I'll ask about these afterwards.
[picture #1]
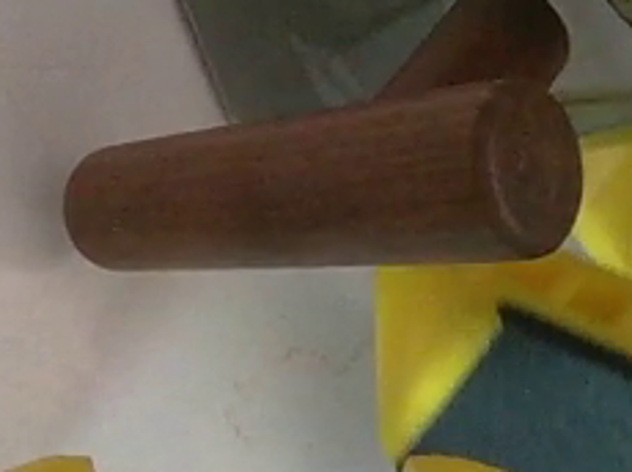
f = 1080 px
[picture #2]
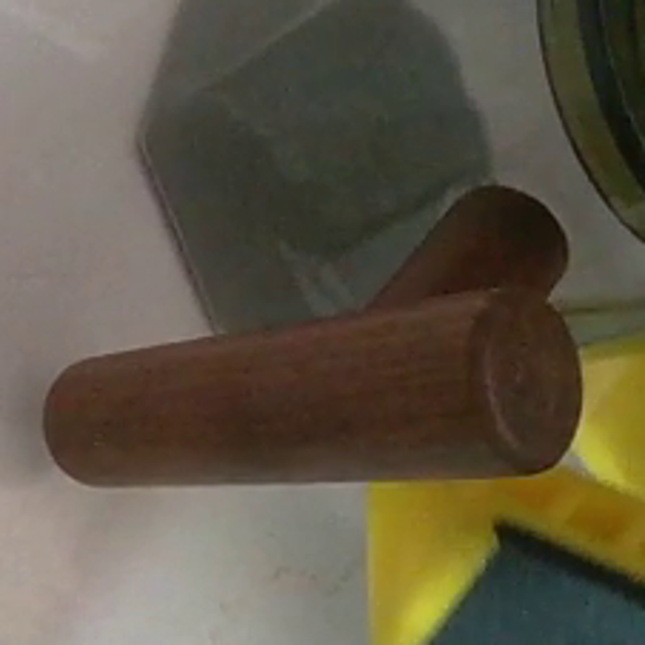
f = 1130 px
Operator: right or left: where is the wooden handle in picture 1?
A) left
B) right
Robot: B
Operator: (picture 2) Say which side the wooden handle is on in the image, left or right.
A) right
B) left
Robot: A
